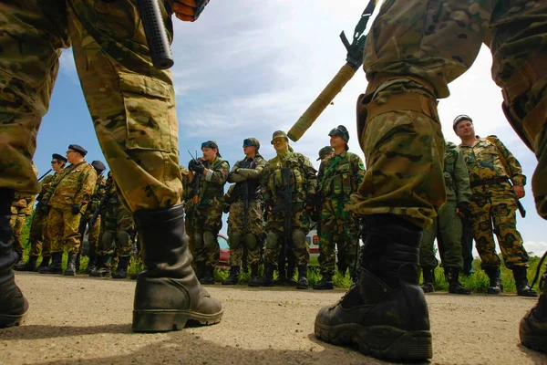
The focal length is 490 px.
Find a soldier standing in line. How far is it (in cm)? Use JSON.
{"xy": [495, 204], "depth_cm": 457.2}
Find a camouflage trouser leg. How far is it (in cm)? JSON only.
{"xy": [502, 228], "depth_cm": 444.7}
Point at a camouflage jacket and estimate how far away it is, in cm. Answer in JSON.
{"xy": [490, 161], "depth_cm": 478.0}
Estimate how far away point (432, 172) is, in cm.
185.9
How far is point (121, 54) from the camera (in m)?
2.051
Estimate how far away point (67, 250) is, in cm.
554.8
